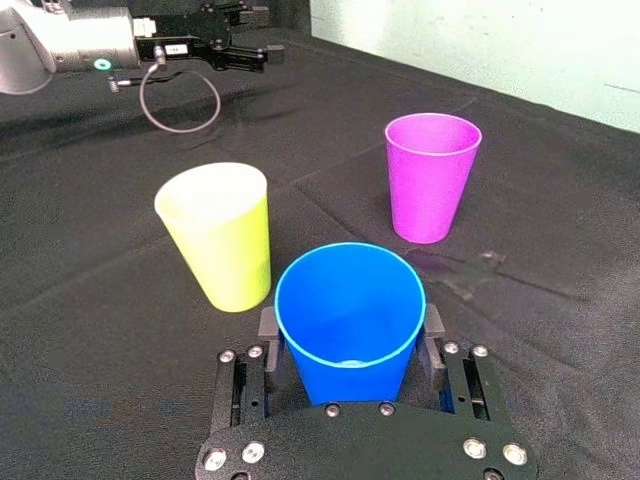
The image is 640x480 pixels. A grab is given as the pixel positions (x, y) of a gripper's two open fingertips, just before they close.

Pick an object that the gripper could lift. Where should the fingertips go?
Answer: [[369, 163], [489, 174]]

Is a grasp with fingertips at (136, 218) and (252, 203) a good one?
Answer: No

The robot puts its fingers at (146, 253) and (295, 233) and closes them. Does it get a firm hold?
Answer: Yes

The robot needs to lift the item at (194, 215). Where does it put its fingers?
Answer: [[152, 249], [289, 213]]

